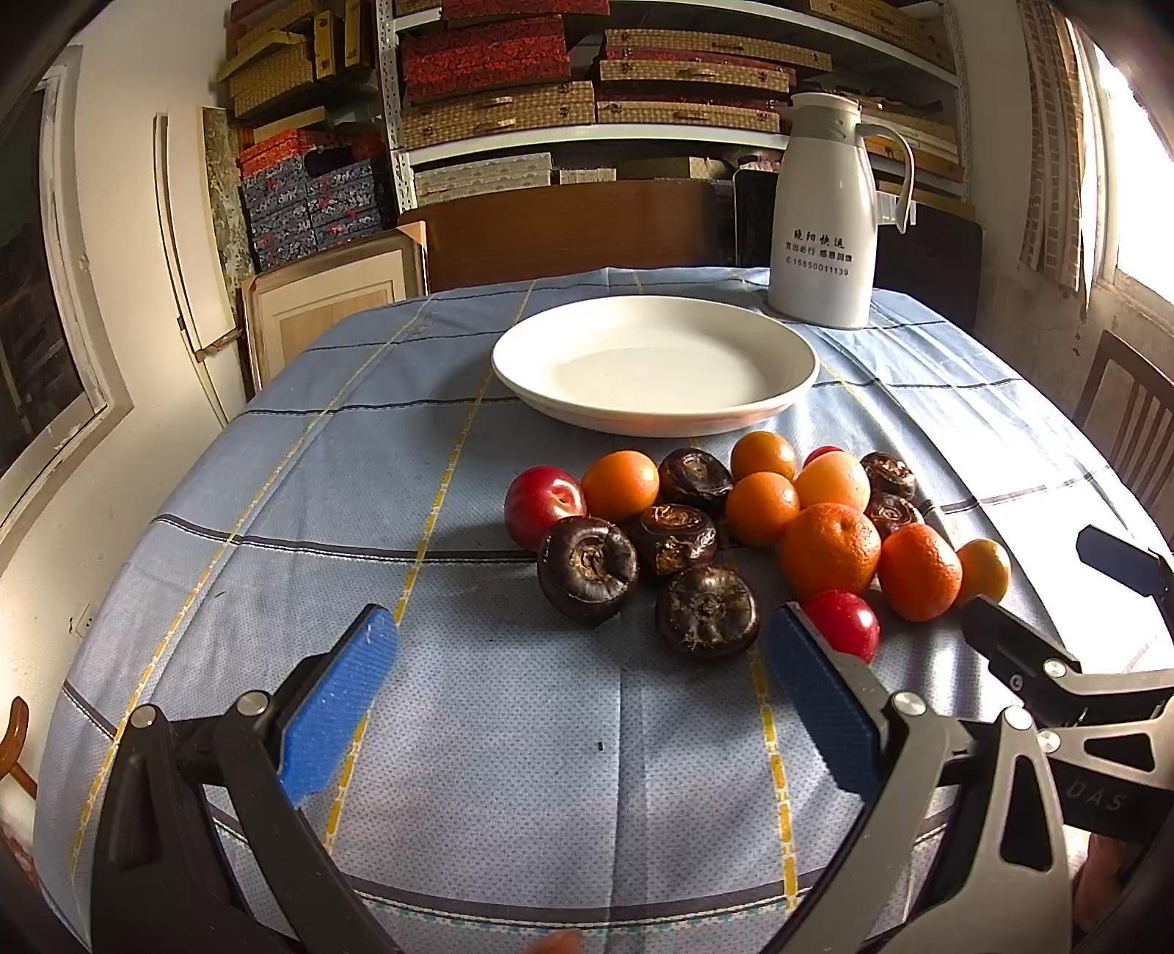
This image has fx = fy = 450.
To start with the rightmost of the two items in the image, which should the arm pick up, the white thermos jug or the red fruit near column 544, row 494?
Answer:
The white thermos jug
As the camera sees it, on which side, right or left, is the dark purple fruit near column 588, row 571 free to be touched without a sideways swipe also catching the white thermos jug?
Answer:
Left
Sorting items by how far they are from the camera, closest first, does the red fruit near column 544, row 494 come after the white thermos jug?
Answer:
No
